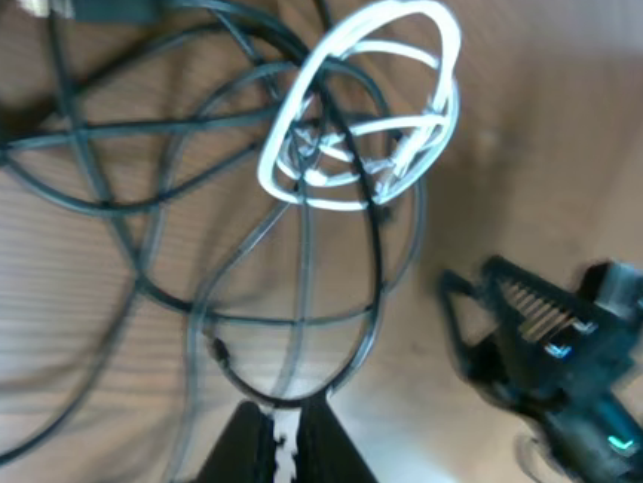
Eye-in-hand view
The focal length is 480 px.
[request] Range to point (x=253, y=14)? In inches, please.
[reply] approx. 7.9 in
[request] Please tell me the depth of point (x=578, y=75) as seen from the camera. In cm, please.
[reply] approx. 53.0 cm
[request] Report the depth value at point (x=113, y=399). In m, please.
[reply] approx. 0.226 m
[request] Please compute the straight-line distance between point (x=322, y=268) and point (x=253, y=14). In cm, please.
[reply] approx. 16.3 cm
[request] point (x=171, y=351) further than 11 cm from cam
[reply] yes
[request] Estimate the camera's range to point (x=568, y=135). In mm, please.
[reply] approx. 580 mm
